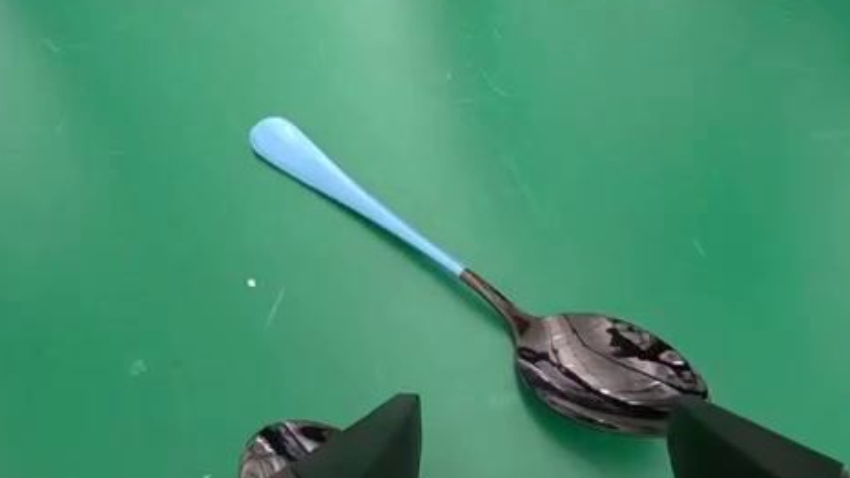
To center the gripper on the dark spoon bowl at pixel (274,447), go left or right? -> left
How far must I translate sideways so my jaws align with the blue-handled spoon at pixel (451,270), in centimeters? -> left 2.5 centimeters
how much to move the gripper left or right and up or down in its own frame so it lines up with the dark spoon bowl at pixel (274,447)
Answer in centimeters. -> left 6.7 centimeters / down 3.1 centimeters
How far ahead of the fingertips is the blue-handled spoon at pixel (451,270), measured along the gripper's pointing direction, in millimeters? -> roughly 106 millimeters
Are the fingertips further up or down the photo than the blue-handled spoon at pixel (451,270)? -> down
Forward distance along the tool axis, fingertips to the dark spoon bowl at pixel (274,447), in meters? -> roughly 0.034 meters
